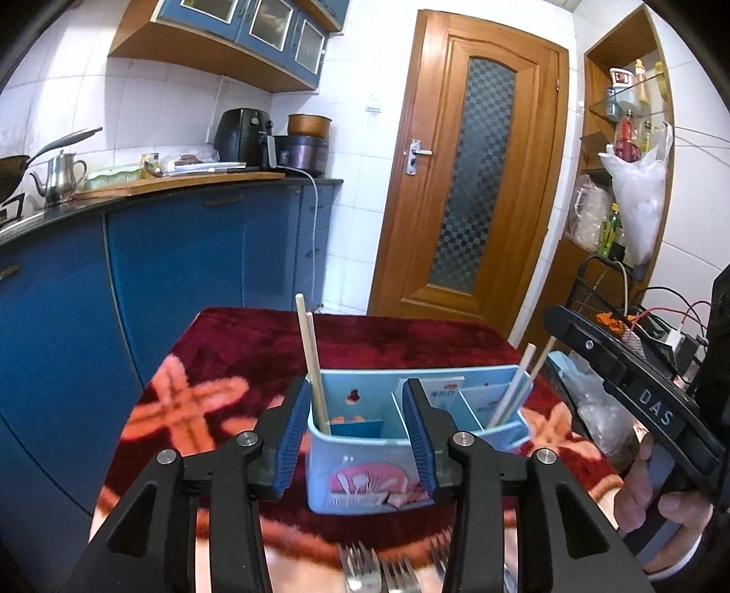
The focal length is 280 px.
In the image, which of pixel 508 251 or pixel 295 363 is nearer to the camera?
pixel 295 363

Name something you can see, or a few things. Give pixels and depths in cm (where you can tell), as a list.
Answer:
- red cloth (411, 338): 45.6 cm
- forks (367, 582)
- blue holder (365, 475): 15.9 cm
- chopsticks (313, 365): 17.7 cm

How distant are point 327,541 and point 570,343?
0.733 feet

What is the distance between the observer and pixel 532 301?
4.358 feet

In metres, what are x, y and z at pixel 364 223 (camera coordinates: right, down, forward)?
(0.029, -0.485, 1.495)

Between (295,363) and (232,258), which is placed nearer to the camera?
(295,363)

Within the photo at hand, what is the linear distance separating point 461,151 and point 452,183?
0.576 ft

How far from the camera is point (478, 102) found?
3.295ft

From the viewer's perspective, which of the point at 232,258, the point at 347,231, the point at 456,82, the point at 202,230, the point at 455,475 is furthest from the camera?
the point at 347,231

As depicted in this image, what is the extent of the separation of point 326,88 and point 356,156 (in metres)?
0.47

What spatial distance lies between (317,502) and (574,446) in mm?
333

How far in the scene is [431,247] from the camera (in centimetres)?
138.0

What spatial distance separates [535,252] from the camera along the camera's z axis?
1.26 m

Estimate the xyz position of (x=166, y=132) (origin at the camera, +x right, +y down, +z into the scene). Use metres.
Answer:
(-0.779, -0.730, 0.764)

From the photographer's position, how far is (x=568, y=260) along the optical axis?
99.4 cm

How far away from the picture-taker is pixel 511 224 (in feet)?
4.07

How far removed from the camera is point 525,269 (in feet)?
4.31

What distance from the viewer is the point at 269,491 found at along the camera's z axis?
6.6 centimetres
